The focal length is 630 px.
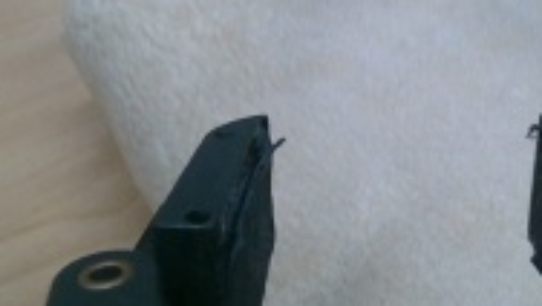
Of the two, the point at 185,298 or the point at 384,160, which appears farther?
the point at 384,160

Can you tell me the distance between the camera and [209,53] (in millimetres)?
175

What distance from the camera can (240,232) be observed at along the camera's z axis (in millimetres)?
79

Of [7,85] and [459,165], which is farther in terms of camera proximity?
[7,85]

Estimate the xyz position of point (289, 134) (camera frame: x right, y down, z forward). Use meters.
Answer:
(0.005, -0.005, 0.164)

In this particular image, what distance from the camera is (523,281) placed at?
0.479 feet

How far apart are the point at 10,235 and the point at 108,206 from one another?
29 millimetres

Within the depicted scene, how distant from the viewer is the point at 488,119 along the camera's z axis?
0.174 meters

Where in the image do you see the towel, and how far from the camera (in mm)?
(405, 1), 205 mm

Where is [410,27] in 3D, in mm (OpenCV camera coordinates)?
(46, -41, 198)

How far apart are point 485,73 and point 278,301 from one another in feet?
0.320

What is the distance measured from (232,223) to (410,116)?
0.107m

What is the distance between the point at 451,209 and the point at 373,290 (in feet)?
0.101

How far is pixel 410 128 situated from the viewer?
0.560 ft

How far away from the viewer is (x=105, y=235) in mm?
196

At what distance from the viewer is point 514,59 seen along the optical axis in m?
0.193

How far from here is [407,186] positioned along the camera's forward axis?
0.519 feet

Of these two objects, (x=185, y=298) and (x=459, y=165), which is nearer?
(x=185, y=298)
